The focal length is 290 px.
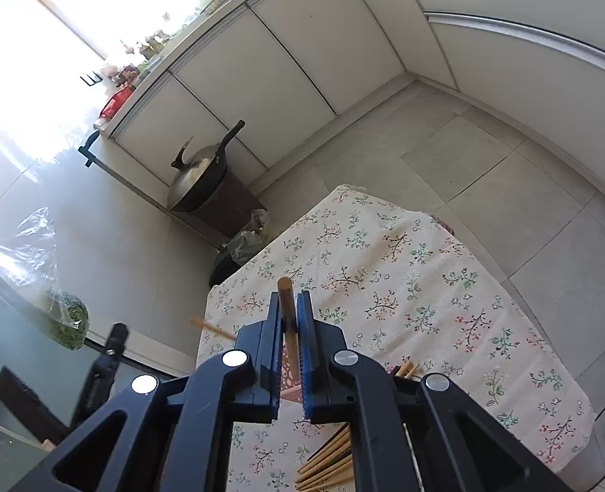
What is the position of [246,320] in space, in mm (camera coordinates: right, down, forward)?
(-116, 157, 592)

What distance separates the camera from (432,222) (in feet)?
1.52

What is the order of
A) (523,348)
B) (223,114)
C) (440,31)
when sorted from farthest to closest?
(223,114) → (440,31) → (523,348)

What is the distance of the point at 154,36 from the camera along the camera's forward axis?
1194mm

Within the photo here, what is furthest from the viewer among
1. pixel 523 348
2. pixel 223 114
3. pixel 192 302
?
pixel 223 114

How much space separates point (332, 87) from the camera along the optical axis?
1114 millimetres

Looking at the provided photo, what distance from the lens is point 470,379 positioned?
296mm

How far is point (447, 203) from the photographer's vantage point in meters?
0.76

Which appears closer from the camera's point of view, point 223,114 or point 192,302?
point 192,302

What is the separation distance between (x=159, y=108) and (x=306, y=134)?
0.66 m

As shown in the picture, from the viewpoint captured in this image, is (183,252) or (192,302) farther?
(183,252)

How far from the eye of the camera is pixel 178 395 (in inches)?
2.73

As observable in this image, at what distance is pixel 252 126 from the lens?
1159mm

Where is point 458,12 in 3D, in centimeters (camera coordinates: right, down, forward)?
(41.4, -59.1, 48.6)

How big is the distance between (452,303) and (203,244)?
3.636ft

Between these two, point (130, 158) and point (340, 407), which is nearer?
point (340, 407)

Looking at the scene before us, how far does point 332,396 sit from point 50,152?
1099 mm

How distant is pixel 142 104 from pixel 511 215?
1350 millimetres

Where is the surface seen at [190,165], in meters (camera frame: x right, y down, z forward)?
(-0.418, -0.297, 1.003)

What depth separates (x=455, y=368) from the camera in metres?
0.32

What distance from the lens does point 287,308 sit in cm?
11.3

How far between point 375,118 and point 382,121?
6.6 centimetres

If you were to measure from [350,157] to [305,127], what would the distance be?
0.25 m
